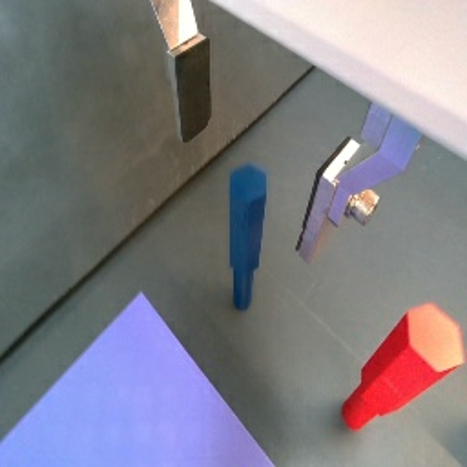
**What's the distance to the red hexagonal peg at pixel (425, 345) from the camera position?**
About 11.3 cm

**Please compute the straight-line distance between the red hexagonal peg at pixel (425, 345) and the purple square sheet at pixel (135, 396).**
About 13.5 cm

